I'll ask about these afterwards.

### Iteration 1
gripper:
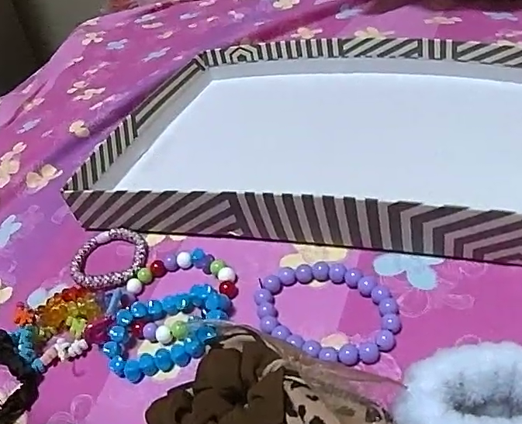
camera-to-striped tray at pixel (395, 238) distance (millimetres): 240
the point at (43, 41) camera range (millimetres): 1675

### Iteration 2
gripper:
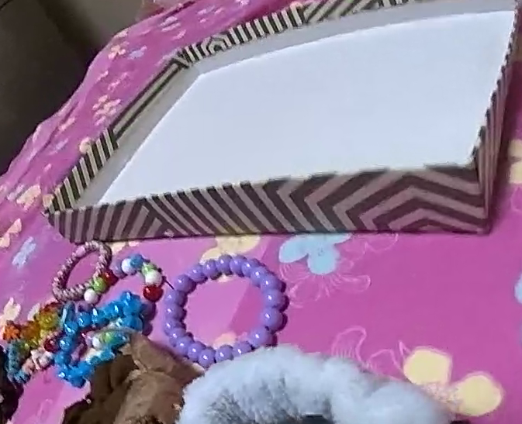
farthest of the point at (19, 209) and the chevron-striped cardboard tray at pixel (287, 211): point at (19, 209)
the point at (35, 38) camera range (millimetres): 1400
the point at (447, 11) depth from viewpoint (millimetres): 324
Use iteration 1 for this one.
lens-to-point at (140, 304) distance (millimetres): 256
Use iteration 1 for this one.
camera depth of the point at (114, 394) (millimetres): 229
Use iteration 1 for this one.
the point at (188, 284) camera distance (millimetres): 275
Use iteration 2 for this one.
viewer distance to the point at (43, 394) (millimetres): 267
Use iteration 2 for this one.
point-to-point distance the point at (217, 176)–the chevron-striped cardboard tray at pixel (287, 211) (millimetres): 108
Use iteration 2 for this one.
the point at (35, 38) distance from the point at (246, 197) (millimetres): 1528
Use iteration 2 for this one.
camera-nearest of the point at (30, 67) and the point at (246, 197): point at (246, 197)
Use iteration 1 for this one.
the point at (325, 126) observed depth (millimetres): 365
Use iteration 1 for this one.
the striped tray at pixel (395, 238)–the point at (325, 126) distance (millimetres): 150
